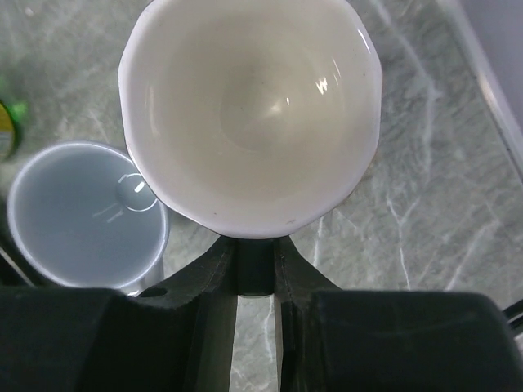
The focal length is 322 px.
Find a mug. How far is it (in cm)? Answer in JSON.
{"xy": [253, 106], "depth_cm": 11.5}
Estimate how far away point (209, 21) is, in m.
0.094
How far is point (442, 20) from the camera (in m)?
0.250
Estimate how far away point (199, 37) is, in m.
0.097
